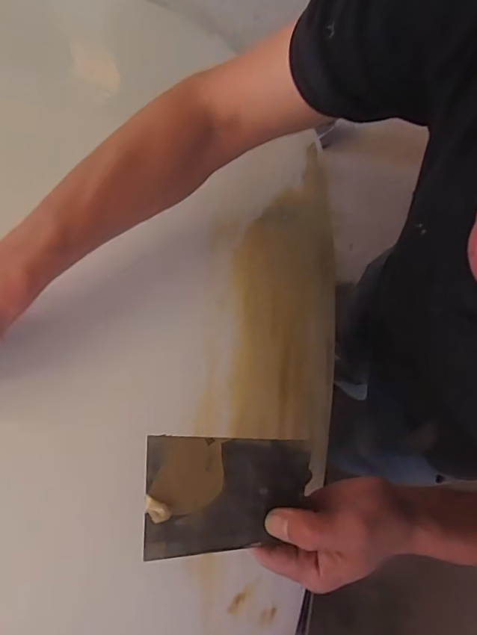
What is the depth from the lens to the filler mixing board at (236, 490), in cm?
32.8
